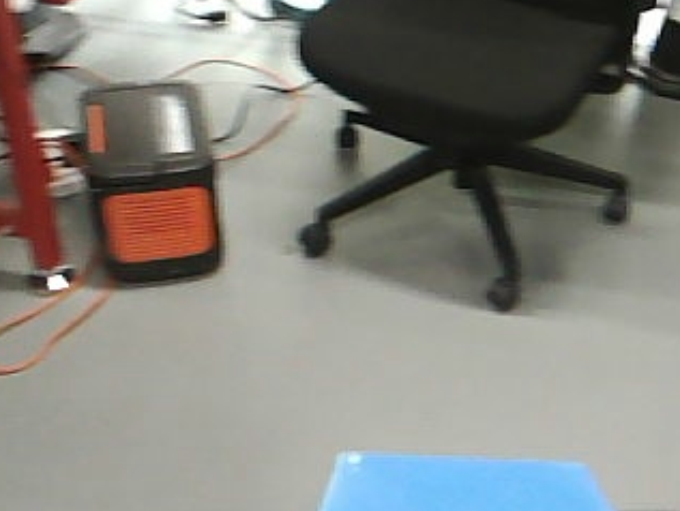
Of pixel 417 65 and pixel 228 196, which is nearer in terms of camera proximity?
pixel 417 65

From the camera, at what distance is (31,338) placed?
180.0 centimetres

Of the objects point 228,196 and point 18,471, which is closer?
point 18,471

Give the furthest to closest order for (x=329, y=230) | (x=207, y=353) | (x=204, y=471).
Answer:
(x=329, y=230) → (x=207, y=353) → (x=204, y=471)

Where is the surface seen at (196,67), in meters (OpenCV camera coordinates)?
(-0.326, -0.429, 2.514)

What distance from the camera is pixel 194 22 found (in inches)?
105.98

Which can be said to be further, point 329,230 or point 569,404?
point 329,230

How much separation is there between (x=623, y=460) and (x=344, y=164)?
2.987 ft

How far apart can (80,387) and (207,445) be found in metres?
0.240

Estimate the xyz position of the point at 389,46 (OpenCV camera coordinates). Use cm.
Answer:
(8.1, -34.3, 176.3)

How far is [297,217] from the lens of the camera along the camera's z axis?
6.761 ft

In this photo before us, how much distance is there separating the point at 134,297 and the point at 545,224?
0.781 meters

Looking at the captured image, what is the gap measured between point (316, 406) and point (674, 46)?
1347 millimetres

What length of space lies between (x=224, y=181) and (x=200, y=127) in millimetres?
293

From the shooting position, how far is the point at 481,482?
10.2 centimetres

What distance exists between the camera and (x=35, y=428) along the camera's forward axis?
1641 mm

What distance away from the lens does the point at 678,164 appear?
2.215 metres

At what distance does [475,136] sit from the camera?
1.645 meters

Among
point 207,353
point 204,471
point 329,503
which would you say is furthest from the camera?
point 207,353

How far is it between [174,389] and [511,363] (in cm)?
54.4

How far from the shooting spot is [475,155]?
1954mm

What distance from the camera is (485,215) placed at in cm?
188.9

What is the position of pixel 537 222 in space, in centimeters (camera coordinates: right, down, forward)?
(38.3, -6.6, 205.1)
